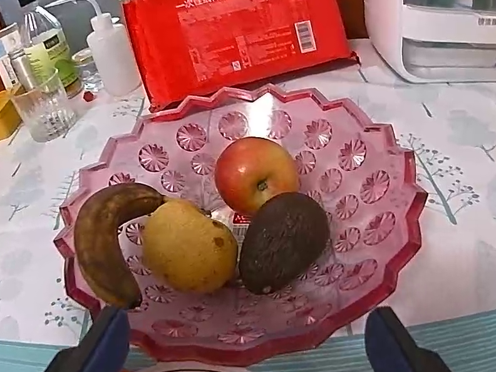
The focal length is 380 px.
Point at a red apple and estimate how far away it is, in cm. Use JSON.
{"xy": [253, 169], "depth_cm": 30.2}
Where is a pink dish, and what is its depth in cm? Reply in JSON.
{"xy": [355, 169], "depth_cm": 31.1}
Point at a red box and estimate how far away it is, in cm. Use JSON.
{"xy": [233, 27], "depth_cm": 43.7}
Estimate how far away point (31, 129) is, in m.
0.489
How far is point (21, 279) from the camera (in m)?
0.329
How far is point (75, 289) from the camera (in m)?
0.224
